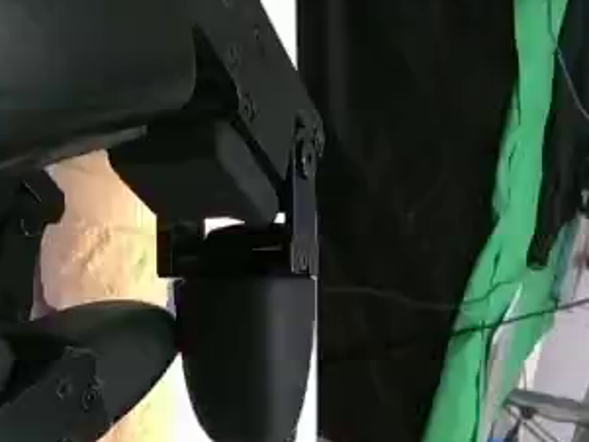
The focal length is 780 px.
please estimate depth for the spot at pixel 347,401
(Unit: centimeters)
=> 112.1 centimeters
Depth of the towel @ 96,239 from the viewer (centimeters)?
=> 40.6 centimeters
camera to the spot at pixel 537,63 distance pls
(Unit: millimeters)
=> 981 millimeters
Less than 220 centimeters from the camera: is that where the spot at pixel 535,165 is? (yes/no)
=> yes
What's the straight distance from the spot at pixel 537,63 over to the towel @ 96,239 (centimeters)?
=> 72.3 centimeters
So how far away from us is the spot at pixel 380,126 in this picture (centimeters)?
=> 98.8 centimeters
